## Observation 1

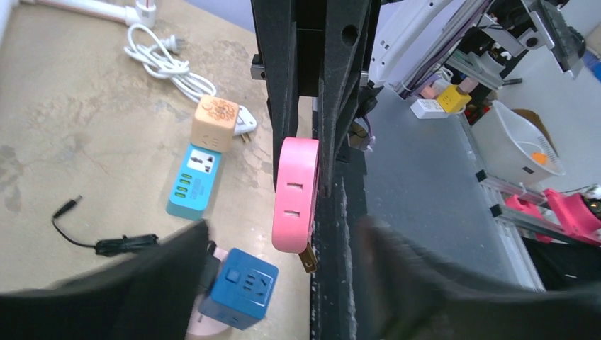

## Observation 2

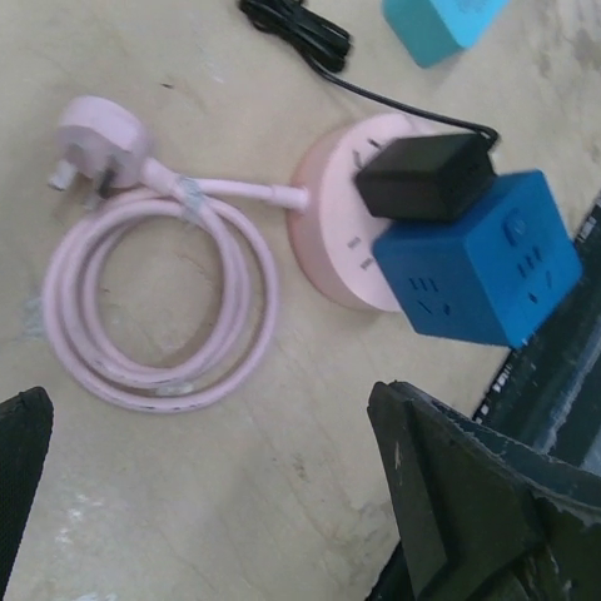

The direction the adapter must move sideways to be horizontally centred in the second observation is left.
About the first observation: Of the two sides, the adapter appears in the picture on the left.
